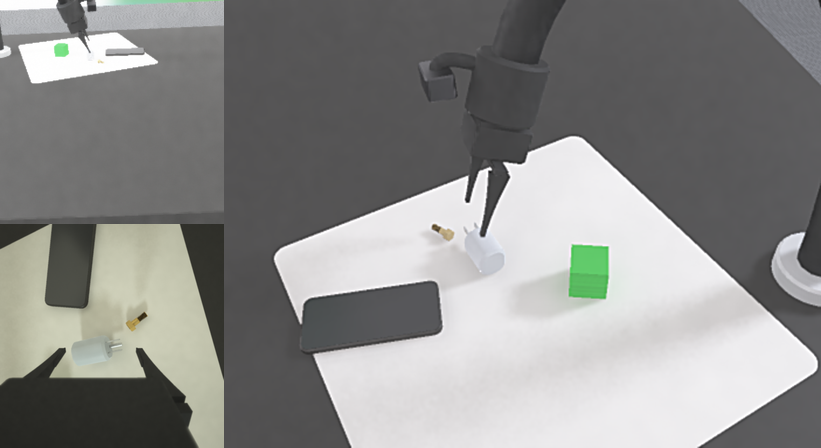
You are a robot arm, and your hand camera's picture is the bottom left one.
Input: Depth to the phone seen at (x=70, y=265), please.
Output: About 0.193 metres from the camera.
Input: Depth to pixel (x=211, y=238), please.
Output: I'd estimate 0.160 metres.
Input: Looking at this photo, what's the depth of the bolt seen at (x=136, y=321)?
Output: About 0.170 metres.
